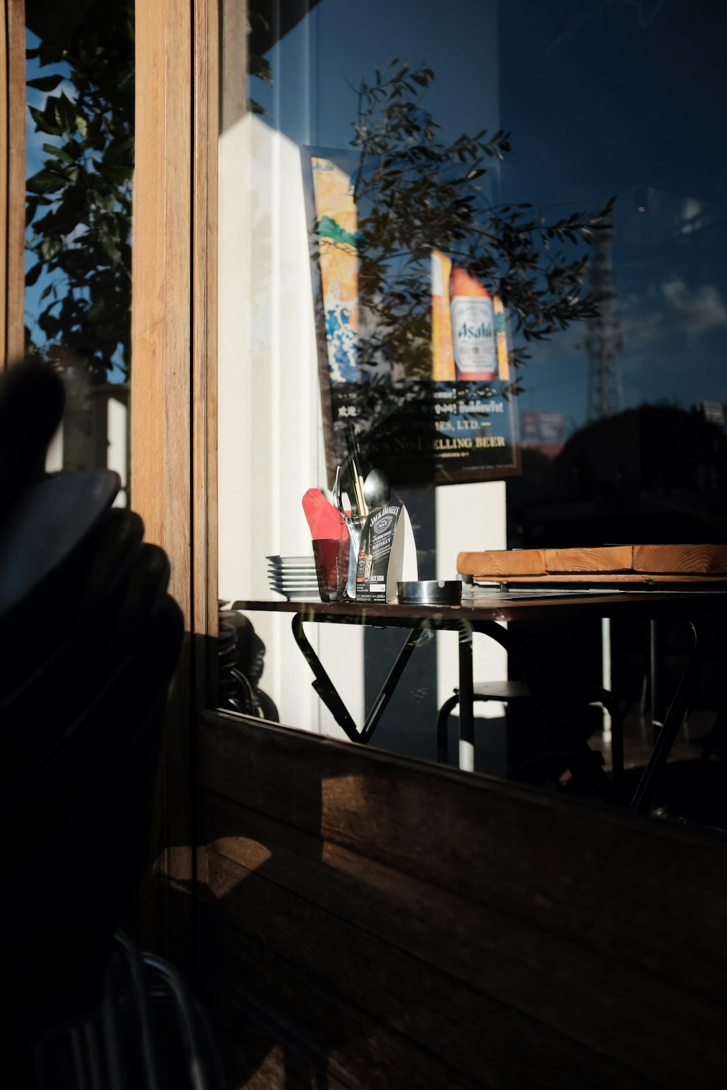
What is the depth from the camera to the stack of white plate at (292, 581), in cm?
151.8
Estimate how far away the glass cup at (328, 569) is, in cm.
149.1
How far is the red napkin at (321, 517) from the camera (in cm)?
153.1
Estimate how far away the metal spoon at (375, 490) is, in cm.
162.7
